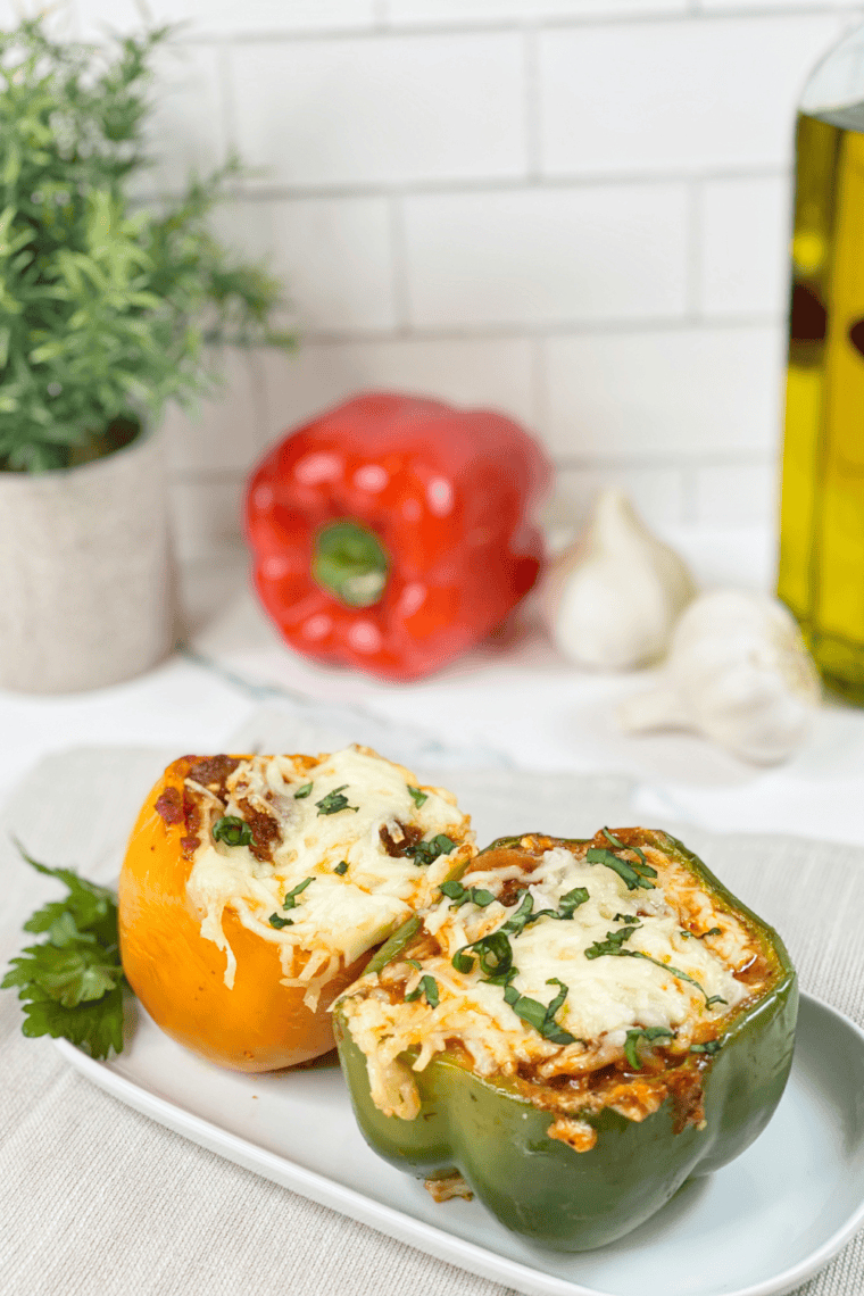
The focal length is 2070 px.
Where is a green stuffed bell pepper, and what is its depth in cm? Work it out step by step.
Location: (572, 1035)
Edges: (354, 1101), (789, 964)
Size in pixels = √((789 - 354)² + (1101 - 964)²) = 456 px
Physical size ≈ 8.3 cm
Distance from the camera = focal length × physical size / size in pixels = 2070 × 8.3 / 456 = 37.7 cm
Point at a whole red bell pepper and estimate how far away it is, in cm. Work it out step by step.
Location: (396, 530)
Edges: (258, 592), (548, 463)
Size in pixels = √((548 - 258)² + (592 - 463)²) = 317 px
Physical size ≈ 9.6 cm
Distance from the camera = focal length × physical size / size in pixels = 2070 × 9.6 / 317 = 62.7 cm
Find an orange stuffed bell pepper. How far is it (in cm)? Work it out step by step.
Location: (273, 895)
Edges: (144, 1003), (414, 775)
Size in pixels = √((414 - 144)² + (1003 - 775)²) = 353 px
Physical size ≈ 7.1 cm
Distance from the camera = focal length × physical size / size in pixels = 2070 × 7.1 / 353 = 41.6 cm
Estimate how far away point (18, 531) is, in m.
0.58
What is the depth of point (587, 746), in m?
0.58
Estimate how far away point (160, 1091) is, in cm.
42.2
